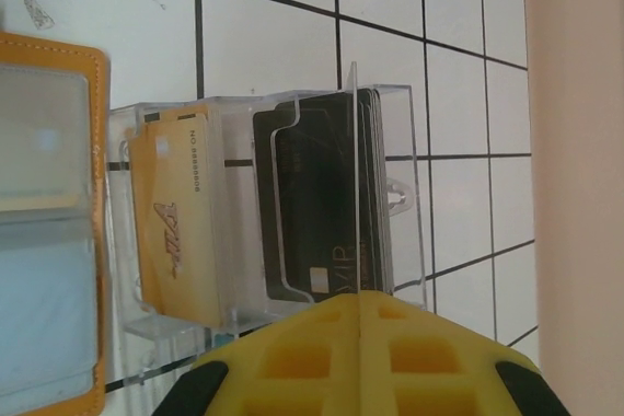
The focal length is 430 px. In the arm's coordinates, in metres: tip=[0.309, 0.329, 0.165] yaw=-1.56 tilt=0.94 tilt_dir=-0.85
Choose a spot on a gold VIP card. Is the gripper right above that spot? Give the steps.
Gold VIP card: pixel (171, 183)
Where the gripper would land: (126, 257)
Offset right in the picture ≈ 0.006 m
Offset up in the picture ≈ 0.033 m
Picture right, in the arm's axes = (cos(yaw), sin(yaw)) = (cos(-1.56), sin(-1.56)) = (0.011, -1.000)
Picture up, in the arm's axes = (-sin(yaw), cos(yaw)) = (1.000, 0.011)
Move = offset right × picture right + offset up × picture up = 0.006 × (0.011, -1.000) + 0.033 × (1.000, 0.011) = (0.033, -0.006) m
Goal = tip + move = (0.309, 0.329) + (0.033, -0.006) = (0.342, 0.323) m
Distance to move = √(0.033² + (-0.006)²) = 0.034 m
Lined up (within 0.02 m)? 0.034 ≥ 0.02, so no
